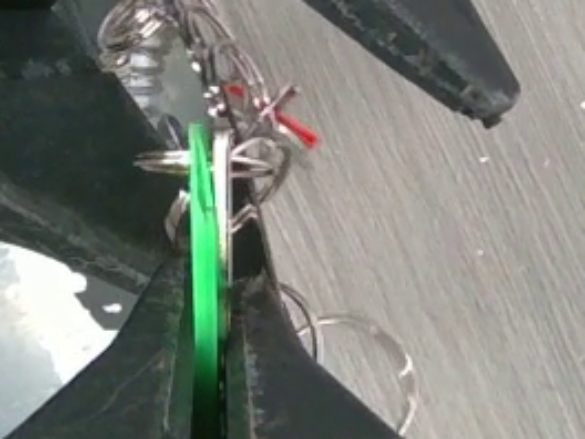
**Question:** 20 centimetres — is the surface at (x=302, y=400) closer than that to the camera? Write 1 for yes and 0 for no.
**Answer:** 1

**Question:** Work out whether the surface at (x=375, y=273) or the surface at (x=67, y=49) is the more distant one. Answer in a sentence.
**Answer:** Of the surface at (x=375, y=273) and the surface at (x=67, y=49), the one with the larger depth is the surface at (x=375, y=273).

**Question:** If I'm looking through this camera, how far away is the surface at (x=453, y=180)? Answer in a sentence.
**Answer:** By my estimate, the surface at (x=453, y=180) is 52.3 centimetres from the camera.

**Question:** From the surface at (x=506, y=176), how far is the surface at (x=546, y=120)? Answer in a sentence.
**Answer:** The surface at (x=546, y=120) lies at a distance from the surface at (x=506, y=176) of about 3.6 centimetres.

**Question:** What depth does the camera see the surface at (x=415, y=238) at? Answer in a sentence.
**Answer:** The distance from the camera to the surface at (x=415, y=238) is 52.4 centimetres.

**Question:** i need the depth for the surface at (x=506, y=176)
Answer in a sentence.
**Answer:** The z-distance from the camera to the surface at (x=506, y=176) is 52.2 centimetres.

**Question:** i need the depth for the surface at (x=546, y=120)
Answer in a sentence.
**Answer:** In this image, the depth of the surface at (x=546, y=120) is roughly 52.1 centimetres.

